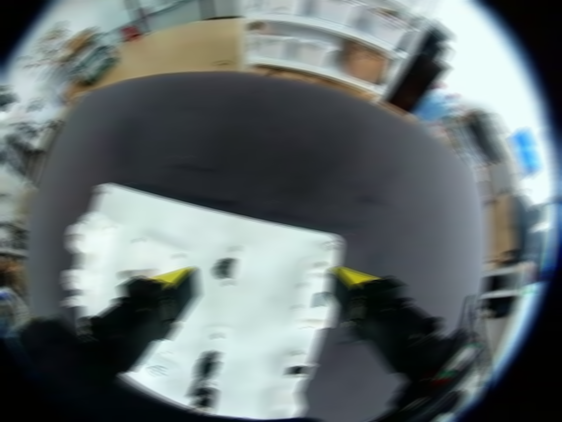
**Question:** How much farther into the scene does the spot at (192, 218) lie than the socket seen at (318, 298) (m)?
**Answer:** Just about 0.03 meters.

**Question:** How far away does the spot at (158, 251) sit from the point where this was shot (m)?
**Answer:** Maybe 0.15 meters.

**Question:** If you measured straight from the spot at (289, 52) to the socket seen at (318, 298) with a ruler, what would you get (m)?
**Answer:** That's roughly 1.45 meters.

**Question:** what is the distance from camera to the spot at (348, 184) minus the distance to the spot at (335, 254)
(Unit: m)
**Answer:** by 0.03 meters

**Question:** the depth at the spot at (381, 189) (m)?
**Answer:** It's about 0.19 meters away.

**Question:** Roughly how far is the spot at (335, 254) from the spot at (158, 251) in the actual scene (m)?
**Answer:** Somewhere around 0.16 meters.

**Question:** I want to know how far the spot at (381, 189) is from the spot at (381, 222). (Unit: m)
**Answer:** approx 0.04 meters

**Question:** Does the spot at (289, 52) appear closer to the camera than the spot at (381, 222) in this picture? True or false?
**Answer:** False.

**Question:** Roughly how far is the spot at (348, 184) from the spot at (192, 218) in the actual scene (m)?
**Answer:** About 0.16 meters.

